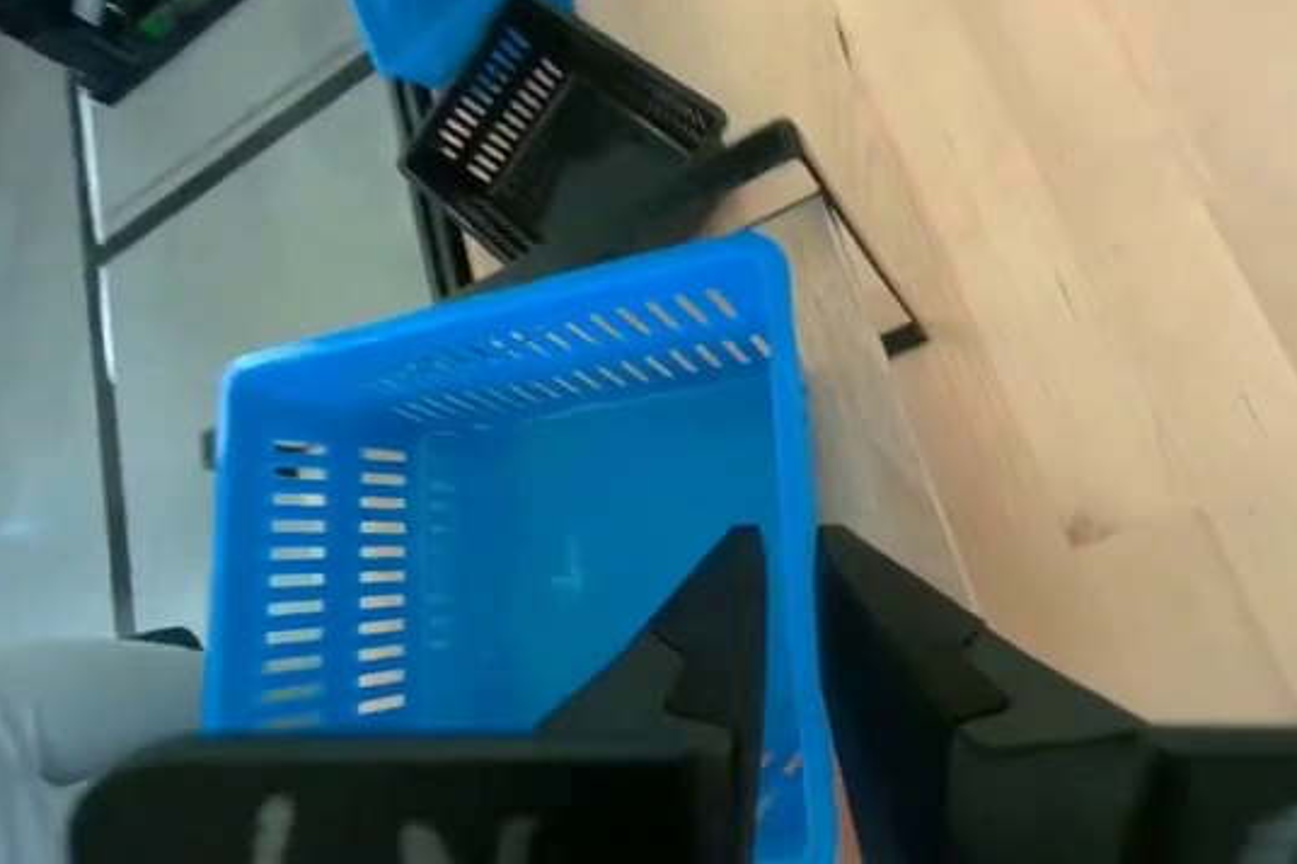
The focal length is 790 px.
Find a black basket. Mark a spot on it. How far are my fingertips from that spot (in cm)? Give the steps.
Where the fingertips would meet: pixel (800, 556), depth ≈ 10.9 cm
Black basket: pixel (562, 129), depth ≈ 42.8 cm
Forward = object depth − fingertip depth = 42.8 − 10.9 = 31.9 cm
Right of the fingertips ≈ -9.9 cm
Down from the fingertips ≈ -17.9 cm
Total distance = √(forward² + right² + down²) = √(31.9² + (-9.9)² + (-17.9)²) = 37.9 cm
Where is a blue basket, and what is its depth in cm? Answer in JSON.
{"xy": [422, 27], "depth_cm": 44.0}
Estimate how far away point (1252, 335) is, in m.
0.285
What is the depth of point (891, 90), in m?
0.359
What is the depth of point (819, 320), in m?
0.200
